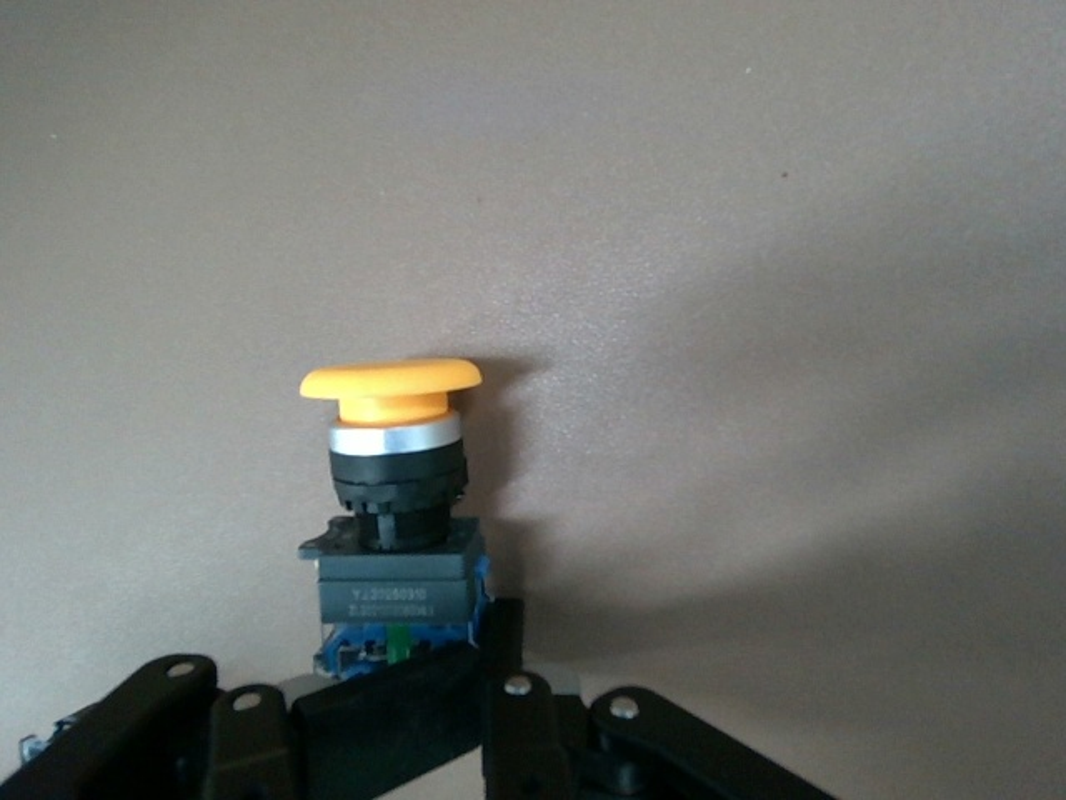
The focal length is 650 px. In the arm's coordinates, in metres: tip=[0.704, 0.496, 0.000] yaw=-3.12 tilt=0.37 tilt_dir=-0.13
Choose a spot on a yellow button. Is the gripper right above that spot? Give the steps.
Yellow button: pixel (387, 392)
Spot straight below the gripper: (499, 632)
Gap right in the image ≈ -0.009 m
Gap up in the image ≈ 0.064 m
Image right, in the arm's axes = (cos(yaw), sin(yaw)) = (cos(-3.12), sin(-3.12)) = (-1.000, -0.022)
Image up, in the arm's axes = (-sin(yaw), cos(yaw)) = (0.022, -1.000)
Move = gap right × image right + gap up × image up = -0.009 × (-1.000, -0.022) + 0.064 × (0.022, -1.000) = (0.010, -0.064) m
Goal = tip + move = (0.704, 0.496) + (0.010, -0.064) = (0.714, 0.432) m
Distance to move = √(0.010² + (-0.064)²) = 0.065 m
Lined up (within 0.02 m)? 0.065 ≥ 0.02, so no
